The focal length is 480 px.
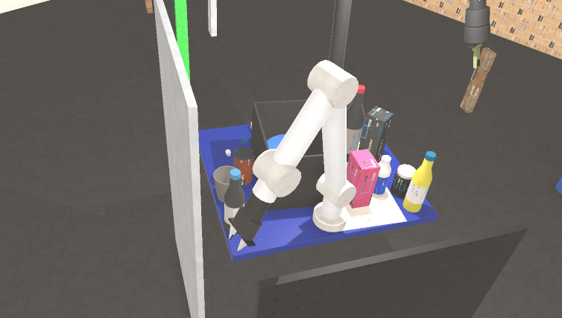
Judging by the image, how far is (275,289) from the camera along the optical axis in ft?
3.52

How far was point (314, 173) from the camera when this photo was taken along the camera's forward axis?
1.50 meters

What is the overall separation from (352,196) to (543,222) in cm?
160.0

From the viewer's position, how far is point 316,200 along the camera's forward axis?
1581mm

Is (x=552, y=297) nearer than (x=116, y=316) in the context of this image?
No

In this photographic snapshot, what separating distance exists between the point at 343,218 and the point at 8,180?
6.004 ft

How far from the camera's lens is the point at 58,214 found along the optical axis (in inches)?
90.46

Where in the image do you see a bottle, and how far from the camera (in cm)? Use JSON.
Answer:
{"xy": [355, 121], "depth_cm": 166.2}

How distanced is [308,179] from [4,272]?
1.42 m

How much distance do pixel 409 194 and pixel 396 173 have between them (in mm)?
86

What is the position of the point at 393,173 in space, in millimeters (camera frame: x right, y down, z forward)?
(409, 52, 1760)

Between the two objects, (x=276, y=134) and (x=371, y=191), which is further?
(x=276, y=134)

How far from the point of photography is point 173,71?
1.21 meters

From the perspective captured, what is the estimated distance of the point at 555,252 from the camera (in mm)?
2382

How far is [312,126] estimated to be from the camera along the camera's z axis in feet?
3.74

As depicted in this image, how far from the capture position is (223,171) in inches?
62.00

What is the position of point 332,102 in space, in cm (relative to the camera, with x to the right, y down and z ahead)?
(11.8, -13.1, 111.7)

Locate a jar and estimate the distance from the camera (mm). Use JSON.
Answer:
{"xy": [402, 180], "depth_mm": 1611}

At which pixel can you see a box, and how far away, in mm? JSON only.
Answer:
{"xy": [376, 131], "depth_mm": 1676}

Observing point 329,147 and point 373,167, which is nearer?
point 329,147
